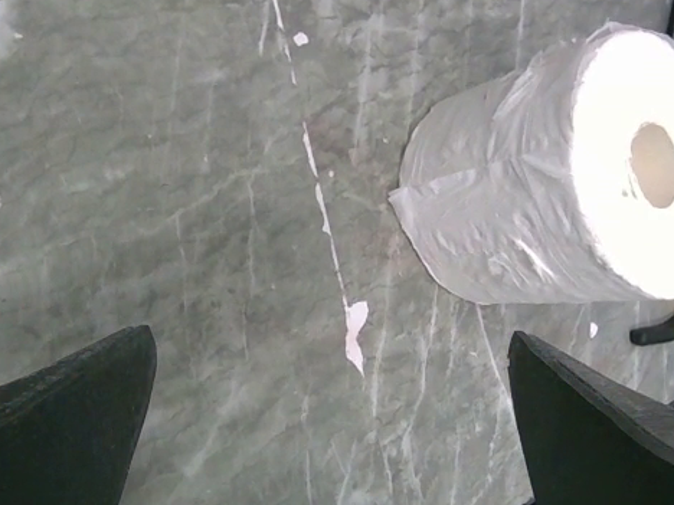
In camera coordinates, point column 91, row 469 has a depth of 11.4 cm.
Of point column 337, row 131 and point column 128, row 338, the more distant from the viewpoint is point column 337, row 131.
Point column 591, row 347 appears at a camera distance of 37.4 cm.
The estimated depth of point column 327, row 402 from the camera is 27.2 cm.
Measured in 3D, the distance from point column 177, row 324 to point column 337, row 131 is 11.3 cm.
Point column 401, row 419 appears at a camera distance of 29.2 cm.
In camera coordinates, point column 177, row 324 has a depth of 23.9 cm.
